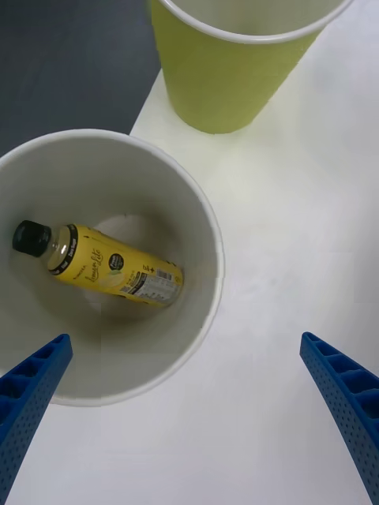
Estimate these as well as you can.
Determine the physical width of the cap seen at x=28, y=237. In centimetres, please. ~3.1 centimetres
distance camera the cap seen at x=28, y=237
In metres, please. ~0.282 metres
